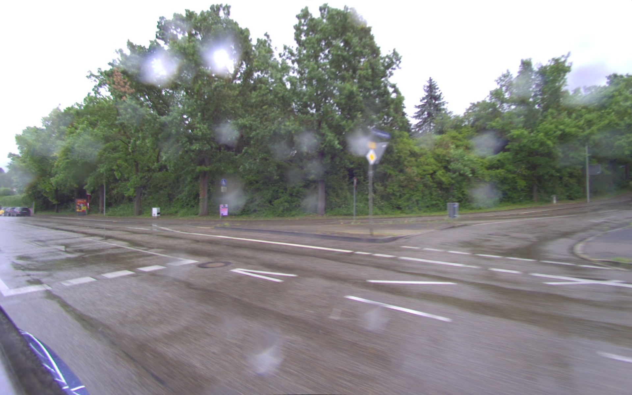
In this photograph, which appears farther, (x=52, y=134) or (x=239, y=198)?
(x=52, y=134)

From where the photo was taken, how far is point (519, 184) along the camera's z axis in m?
29.9

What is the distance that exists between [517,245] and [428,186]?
1724 centimetres

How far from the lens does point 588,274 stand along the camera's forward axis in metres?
7.93

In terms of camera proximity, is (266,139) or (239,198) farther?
(239,198)

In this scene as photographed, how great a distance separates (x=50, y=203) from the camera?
2247 inches

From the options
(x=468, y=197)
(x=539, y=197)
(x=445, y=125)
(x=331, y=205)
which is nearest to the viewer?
(x=331, y=205)

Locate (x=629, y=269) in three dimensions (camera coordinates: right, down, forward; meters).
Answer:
(7.14, 1.60, 7.37)

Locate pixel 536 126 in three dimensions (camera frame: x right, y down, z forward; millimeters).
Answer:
(20888, -6266, 30387)

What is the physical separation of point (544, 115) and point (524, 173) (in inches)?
199

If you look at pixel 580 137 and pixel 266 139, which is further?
pixel 580 137

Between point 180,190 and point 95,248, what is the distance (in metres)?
23.6

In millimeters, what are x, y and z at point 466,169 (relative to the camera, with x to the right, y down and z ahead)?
(12251, -2090, 25947)

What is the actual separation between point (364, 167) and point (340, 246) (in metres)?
21.6

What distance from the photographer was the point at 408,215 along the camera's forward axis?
26381 millimetres

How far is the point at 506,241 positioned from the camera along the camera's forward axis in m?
11.3

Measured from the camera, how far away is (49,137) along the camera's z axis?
4483cm

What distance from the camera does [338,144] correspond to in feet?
71.1

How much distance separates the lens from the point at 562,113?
98.6 ft

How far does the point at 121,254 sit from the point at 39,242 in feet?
23.6

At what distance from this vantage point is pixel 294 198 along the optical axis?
27.2 metres

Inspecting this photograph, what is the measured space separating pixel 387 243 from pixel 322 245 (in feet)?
7.13

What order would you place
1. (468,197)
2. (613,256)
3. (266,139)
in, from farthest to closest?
(468,197) → (266,139) → (613,256)
